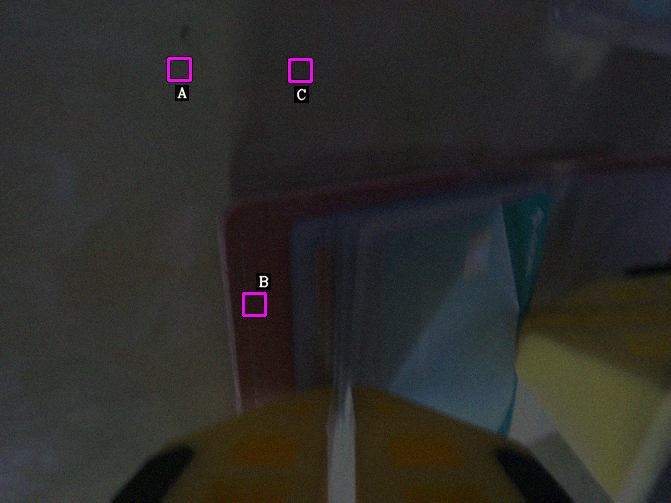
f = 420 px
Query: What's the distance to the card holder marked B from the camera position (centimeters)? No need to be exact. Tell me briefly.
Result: Roughly 8 centimetres.
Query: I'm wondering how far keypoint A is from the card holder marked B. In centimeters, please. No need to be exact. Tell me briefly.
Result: Somewhere around 4 centimetres.
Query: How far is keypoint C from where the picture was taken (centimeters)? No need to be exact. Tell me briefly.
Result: About 7 centimetres from the camera.
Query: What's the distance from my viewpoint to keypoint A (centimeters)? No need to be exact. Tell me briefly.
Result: Looks like 6 centimetres.
